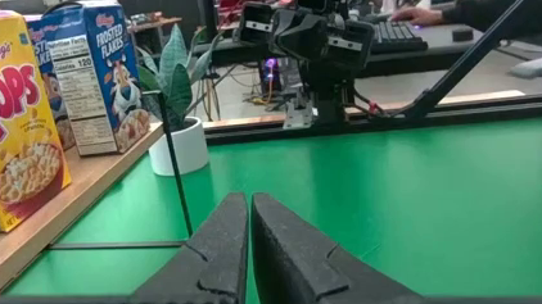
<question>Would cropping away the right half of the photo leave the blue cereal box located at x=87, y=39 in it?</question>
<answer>yes</answer>
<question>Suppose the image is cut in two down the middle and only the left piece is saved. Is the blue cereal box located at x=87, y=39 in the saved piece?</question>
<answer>yes</answer>
